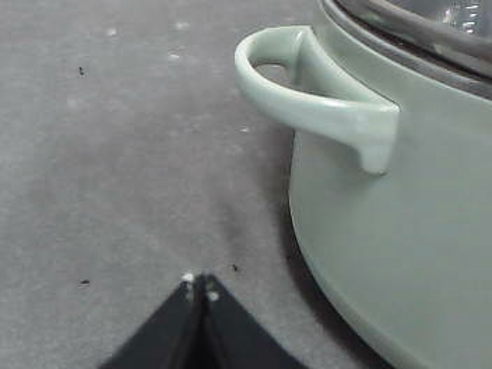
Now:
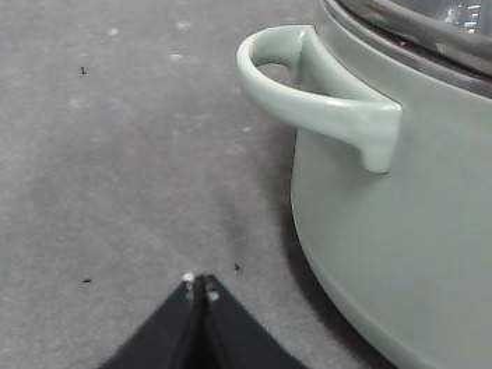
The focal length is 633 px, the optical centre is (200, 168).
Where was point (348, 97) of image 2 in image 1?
[346, 97]
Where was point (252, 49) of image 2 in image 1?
[250, 50]
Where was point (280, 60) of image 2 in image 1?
[278, 61]
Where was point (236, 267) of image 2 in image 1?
[235, 268]
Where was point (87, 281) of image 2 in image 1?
[85, 282]
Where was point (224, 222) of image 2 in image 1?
[222, 223]
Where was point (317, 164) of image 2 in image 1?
[316, 165]
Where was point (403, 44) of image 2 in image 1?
[400, 44]
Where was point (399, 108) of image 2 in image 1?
[396, 109]
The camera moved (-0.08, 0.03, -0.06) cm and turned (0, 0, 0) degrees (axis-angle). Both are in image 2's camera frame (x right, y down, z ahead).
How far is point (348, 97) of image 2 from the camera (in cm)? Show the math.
In image 1: (346, 97)
Lens distortion: small
Corrected for the turn = (346, 97) rotated by (0, 0, 0) degrees = (346, 97)
Disparity in x = 346 - 348 = -2 px, too small to triangulate
Depth ≈ 21.2 cm
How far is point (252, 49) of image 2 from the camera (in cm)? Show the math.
In image 1: (250, 50)
Lens distortion: small
Corrected for the turn = (250, 50) rotated by (0, 0, 0) degrees = (250, 50)
Disparity in x = 250 - 252 = -2 px, too small to triangulate
Depth ≈ 23.3 cm
